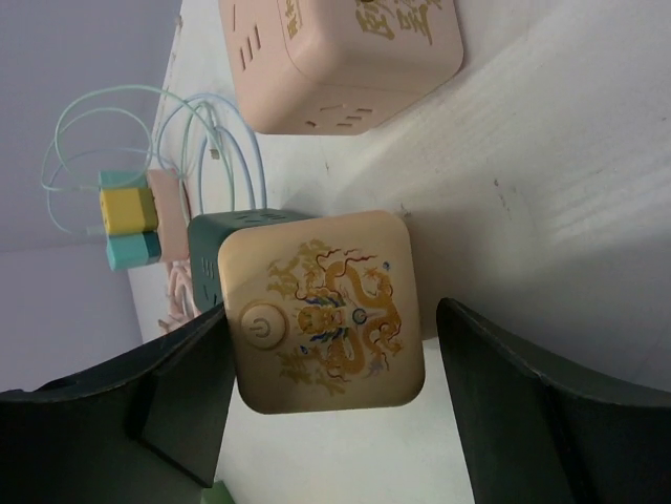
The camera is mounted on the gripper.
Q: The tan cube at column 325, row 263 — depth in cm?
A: 11.6
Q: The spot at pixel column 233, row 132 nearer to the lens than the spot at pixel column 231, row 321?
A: no
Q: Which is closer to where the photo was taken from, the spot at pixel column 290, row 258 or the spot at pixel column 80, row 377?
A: spot at pixel column 80, row 377
